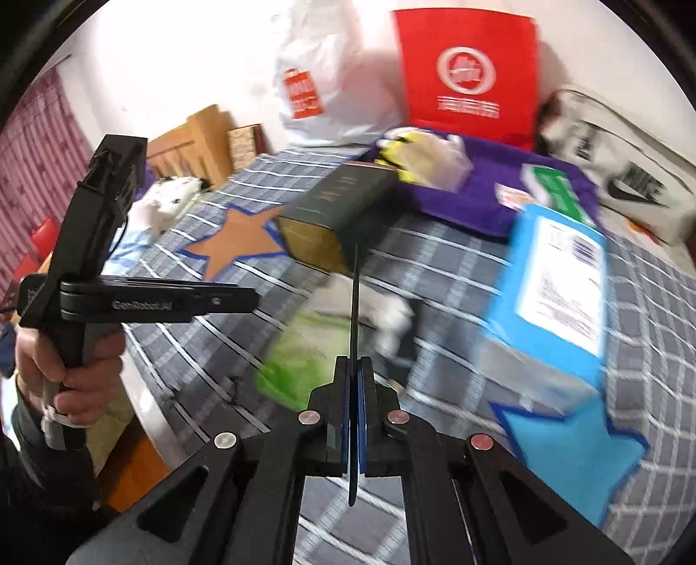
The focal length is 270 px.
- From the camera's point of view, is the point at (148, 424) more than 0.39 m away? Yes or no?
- No.
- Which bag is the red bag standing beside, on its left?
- A white plastic bag
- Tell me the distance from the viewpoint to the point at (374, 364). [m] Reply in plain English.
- 0.197 m, roughly.
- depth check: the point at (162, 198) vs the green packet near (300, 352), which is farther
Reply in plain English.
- It's the point at (162, 198).
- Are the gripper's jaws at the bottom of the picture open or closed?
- Closed
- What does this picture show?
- A gripper is over a surface with a grey checked cover, which holds packets, bags, a dark box and star shapes, while a hand holds another gripper device at the left.
